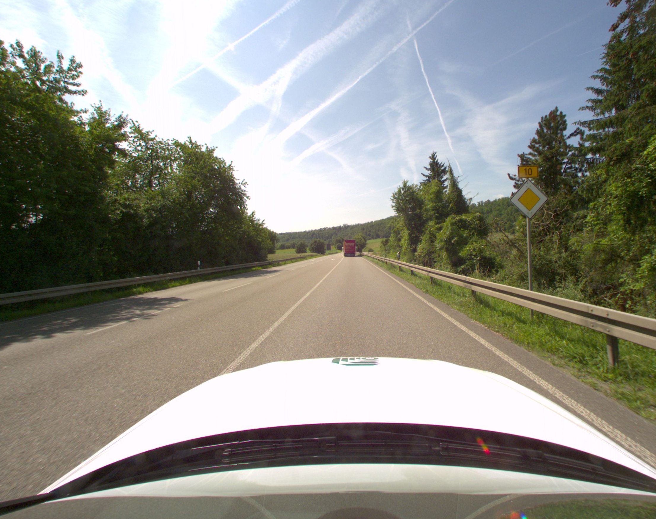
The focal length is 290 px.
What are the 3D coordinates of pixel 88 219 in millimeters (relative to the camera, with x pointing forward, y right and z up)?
(12902, -9967, 1691)

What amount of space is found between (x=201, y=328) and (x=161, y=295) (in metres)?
7.62

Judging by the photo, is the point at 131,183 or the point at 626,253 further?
the point at 131,183

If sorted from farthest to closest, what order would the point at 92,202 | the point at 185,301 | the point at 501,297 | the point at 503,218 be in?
the point at 503,218
the point at 92,202
the point at 185,301
the point at 501,297

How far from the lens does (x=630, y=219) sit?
7053mm

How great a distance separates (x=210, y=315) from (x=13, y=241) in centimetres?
910

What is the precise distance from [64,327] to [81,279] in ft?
26.2

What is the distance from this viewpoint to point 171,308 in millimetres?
8819

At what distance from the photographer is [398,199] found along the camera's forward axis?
2937 cm

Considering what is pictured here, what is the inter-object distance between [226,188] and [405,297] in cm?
2193

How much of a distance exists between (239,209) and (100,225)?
48.2ft

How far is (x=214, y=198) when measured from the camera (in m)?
28.2

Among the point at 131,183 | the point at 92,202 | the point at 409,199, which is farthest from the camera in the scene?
the point at 409,199

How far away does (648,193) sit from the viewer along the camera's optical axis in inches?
255

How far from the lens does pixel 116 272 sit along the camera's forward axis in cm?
1746

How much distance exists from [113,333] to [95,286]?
304 inches

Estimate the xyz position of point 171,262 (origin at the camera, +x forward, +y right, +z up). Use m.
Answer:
(20.31, -10.46, -0.17)

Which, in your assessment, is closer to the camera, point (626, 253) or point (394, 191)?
point (626, 253)

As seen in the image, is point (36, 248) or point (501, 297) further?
point (36, 248)

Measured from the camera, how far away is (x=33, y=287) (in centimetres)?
1175

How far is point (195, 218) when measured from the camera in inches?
907

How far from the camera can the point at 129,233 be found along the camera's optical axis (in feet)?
54.1

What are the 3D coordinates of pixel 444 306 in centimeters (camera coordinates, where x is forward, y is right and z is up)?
(737, 310, -123)
